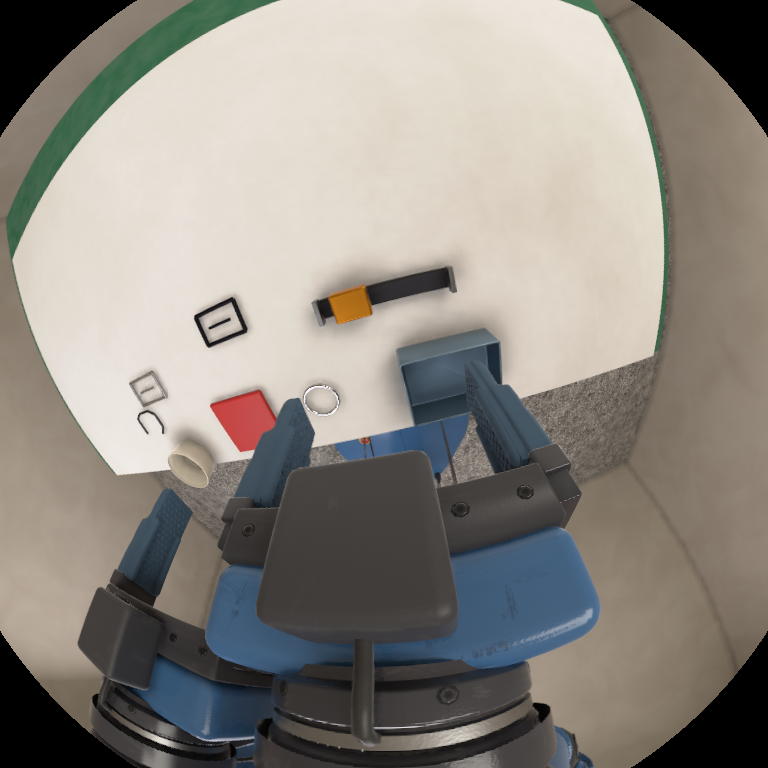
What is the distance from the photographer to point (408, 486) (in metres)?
0.047

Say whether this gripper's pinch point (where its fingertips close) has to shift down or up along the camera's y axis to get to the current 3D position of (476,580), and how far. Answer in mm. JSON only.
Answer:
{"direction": "down", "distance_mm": 31}

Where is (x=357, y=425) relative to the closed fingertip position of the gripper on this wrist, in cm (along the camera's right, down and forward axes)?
(-4.3, 5.6, 27.5)

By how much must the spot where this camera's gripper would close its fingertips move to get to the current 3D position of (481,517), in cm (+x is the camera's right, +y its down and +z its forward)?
(2.3, 2.3, -9.9)

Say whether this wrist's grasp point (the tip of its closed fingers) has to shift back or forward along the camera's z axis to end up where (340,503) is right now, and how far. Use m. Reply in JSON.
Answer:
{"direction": "back", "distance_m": 0.112}

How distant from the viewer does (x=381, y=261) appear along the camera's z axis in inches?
12.18

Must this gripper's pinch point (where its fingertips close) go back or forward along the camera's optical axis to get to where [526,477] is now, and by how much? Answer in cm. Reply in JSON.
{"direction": "back", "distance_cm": 9.3}

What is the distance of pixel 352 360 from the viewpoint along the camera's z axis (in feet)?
1.231

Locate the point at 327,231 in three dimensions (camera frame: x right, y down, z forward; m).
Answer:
(-0.067, -0.181, 0.287)

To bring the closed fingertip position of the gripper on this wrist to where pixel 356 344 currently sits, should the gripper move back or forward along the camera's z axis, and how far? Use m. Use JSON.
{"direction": "forward", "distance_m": 0.206}

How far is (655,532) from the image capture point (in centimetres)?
113.8

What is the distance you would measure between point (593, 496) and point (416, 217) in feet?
8.069

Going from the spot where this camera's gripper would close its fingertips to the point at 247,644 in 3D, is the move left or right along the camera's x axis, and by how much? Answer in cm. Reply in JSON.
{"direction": "left", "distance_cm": 3.1}

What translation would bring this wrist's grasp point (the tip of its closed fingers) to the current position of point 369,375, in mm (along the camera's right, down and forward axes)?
(-21, -22, 230)

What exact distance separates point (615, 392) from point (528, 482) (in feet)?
6.506

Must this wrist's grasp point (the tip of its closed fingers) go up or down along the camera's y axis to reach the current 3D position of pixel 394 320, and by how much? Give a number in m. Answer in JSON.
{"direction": "up", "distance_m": 0.092}

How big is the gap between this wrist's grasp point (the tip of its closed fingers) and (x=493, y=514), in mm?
105

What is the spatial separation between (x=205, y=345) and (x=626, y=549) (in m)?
2.540

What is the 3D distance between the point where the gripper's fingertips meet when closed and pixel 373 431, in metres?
0.291

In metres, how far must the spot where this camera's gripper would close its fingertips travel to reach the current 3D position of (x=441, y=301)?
0.225
